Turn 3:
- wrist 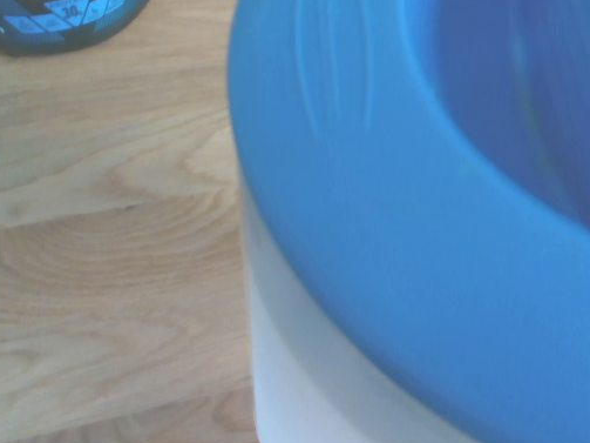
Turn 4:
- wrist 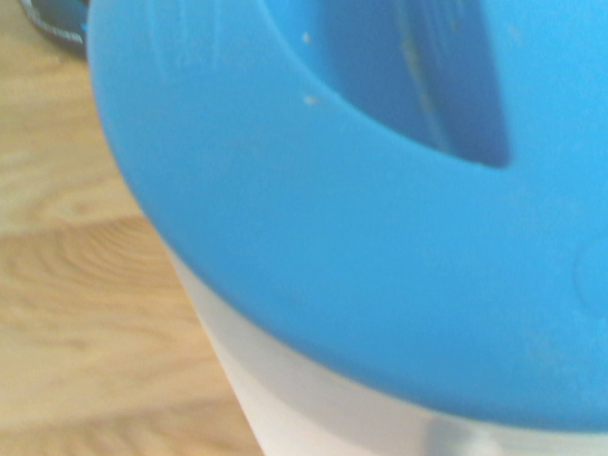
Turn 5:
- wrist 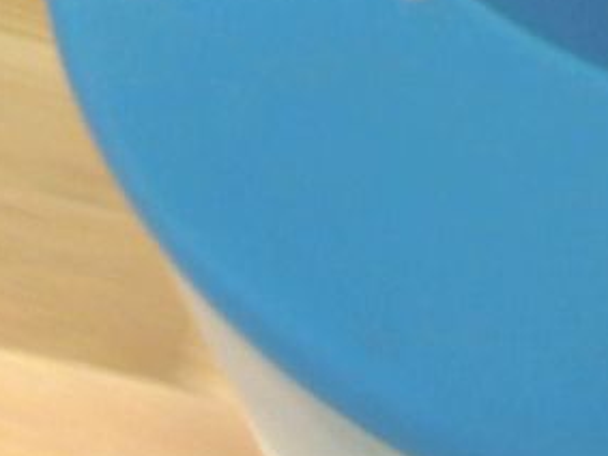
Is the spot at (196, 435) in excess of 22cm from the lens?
yes
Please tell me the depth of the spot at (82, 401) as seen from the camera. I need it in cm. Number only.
38.4
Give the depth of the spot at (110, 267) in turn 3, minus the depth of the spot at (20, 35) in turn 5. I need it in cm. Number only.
-8.4
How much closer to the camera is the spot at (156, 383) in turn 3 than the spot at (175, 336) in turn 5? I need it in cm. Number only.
6.9
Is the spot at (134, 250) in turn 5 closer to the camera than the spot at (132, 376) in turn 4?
no
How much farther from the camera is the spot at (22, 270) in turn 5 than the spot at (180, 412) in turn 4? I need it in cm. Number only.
8.1
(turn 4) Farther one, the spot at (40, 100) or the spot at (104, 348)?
spot at (40, 100)
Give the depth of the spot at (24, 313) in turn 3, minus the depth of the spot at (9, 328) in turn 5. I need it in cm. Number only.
-6.0
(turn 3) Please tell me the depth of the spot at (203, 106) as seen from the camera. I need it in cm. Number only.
38.3
